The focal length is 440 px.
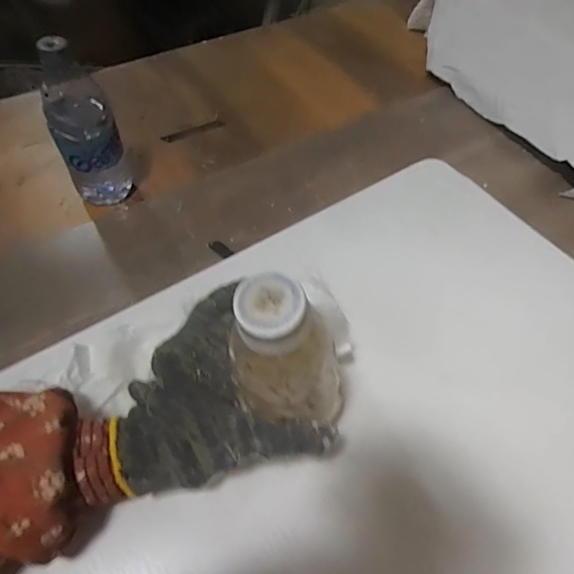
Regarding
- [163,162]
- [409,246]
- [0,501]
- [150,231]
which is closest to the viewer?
[0,501]

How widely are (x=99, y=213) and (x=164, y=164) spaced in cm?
10.9

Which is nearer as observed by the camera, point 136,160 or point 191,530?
point 191,530

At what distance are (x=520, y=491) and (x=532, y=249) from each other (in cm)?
23.1

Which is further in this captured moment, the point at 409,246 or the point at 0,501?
the point at 409,246

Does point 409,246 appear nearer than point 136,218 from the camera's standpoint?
Yes

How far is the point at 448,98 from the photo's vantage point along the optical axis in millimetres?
704

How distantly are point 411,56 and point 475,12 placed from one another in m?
0.117

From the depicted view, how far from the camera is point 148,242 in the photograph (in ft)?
1.675

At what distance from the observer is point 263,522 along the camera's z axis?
276mm

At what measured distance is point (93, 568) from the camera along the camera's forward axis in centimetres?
25.9

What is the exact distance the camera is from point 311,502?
0.285m

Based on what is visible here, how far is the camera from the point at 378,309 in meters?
0.373

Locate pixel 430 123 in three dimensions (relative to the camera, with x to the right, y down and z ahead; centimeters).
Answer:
(22.1, -25.0, 67.1)

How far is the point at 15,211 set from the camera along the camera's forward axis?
584mm

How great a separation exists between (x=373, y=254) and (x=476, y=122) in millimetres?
427

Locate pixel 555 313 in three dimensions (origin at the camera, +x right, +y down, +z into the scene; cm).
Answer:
(24.4, 2.4, 39.9)

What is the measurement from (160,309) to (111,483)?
139 mm

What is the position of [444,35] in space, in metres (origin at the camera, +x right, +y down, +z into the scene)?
(0.255, -0.408, 0.710)

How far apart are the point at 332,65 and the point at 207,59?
20.2 centimetres

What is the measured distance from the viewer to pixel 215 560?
26.3cm

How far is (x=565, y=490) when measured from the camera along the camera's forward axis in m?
0.303

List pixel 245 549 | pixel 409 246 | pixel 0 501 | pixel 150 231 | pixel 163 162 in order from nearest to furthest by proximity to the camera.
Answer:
pixel 0 501, pixel 245 549, pixel 409 246, pixel 150 231, pixel 163 162
